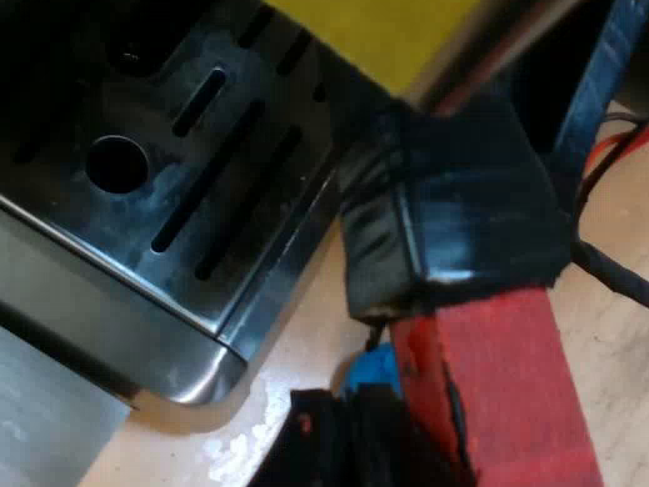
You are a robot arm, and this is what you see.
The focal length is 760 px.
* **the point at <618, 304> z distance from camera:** 14.3 inches
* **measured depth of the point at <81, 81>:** 9.5 inches
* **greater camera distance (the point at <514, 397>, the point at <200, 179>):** the point at <200, 179>
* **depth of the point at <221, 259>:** 9.5 inches
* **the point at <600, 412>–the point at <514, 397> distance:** 10.9 inches
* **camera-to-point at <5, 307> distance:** 8.6 inches
